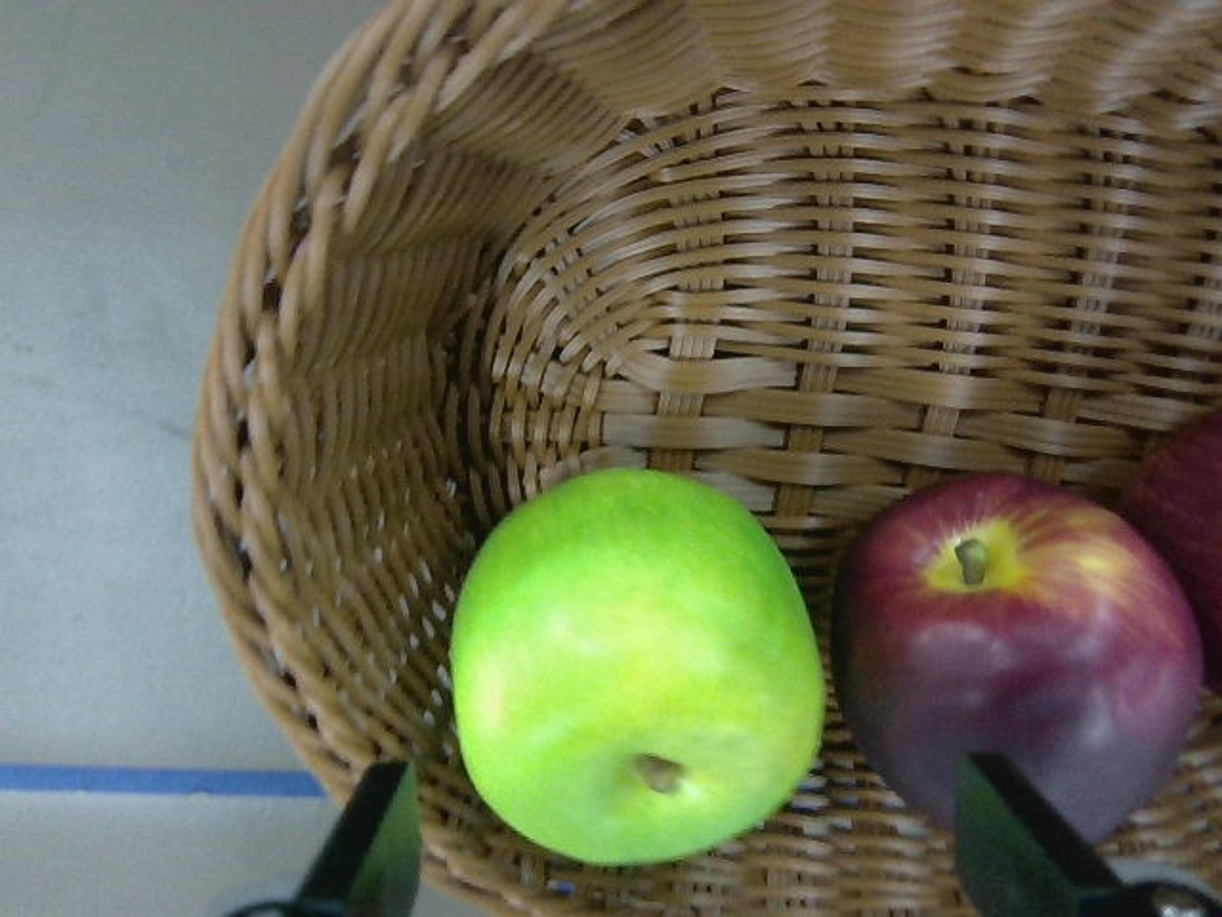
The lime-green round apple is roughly 3.0 inches across.
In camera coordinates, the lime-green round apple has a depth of 6.7 inches.
